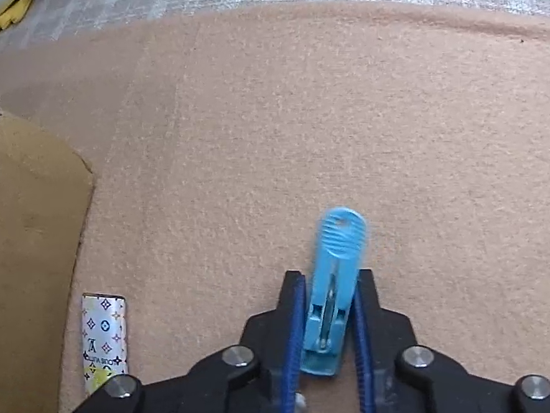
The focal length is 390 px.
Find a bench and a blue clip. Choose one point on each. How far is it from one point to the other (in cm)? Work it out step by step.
Bench: pixel (511, 156), depth ≈ 13.2 cm
Blue clip: pixel (334, 281), depth ≈ 11.6 cm
Offset across the image ≈ 7.8 cm
Depth offset = 13.2 - 11.6 = 1.6 cm
Distance = √(offset across the image² + depth offset²) = √(7.8² + 1.6²) = 8.0 cm
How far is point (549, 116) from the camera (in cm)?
13.4
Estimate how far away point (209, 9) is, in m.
0.182
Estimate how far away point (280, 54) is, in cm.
16.2
